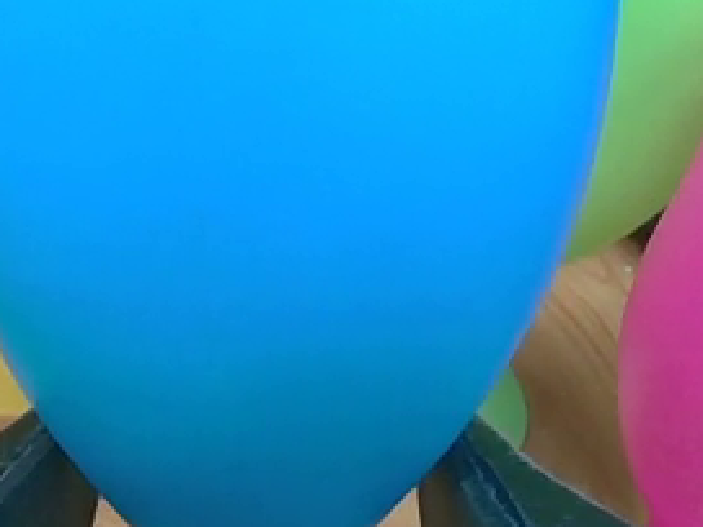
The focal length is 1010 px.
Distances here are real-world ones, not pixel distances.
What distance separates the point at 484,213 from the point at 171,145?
2.8 centimetres

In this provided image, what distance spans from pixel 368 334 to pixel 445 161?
0.66 inches

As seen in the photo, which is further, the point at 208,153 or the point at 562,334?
the point at 562,334

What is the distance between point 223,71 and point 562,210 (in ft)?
0.12

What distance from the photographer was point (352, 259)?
3.32 inches

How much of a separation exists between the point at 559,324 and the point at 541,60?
28.1cm

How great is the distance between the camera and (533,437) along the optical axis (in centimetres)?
31.6

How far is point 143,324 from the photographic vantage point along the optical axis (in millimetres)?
86

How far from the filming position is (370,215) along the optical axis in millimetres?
83

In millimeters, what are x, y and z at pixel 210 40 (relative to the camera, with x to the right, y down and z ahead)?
(-11, -17, 75)

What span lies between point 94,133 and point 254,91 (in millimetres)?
13

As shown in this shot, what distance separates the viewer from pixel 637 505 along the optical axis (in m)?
0.31

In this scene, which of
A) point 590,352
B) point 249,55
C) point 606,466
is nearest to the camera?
point 249,55

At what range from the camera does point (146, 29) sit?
0.245 ft

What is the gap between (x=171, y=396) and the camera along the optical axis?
0.295 ft

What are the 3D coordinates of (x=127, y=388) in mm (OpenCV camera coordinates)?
(-20, 11, 90)

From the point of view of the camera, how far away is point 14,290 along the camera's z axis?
8.9 centimetres

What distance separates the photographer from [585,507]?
0.10 meters

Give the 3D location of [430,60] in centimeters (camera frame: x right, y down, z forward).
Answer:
(0.6, -1.6, 7.9)

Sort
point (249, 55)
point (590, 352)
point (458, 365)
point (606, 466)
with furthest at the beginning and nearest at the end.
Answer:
1. point (590, 352)
2. point (606, 466)
3. point (458, 365)
4. point (249, 55)

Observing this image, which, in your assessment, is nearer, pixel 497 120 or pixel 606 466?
pixel 497 120

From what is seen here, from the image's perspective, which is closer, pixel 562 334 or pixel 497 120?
pixel 497 120
